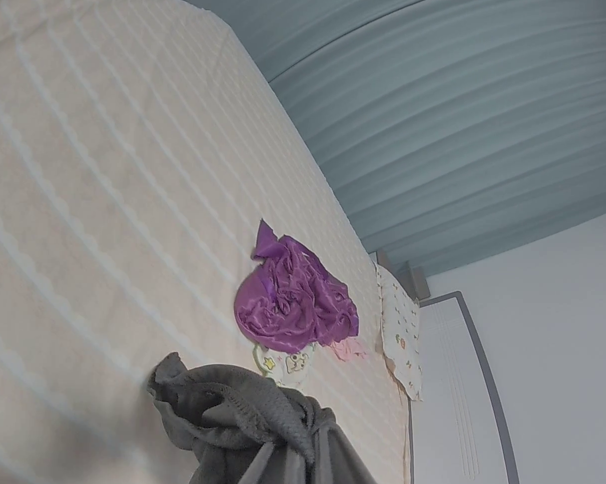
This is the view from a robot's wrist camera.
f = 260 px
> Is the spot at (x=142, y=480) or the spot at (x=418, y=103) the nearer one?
The spot at (x=142, y=480)
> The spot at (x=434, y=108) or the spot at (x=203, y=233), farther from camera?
The spot at (x=434, y=108)
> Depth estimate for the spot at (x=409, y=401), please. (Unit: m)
1.072 m
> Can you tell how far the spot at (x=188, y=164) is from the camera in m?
0.472 m
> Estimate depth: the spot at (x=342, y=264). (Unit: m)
1.028 m
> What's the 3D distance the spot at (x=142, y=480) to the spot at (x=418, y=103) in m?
1.800 m
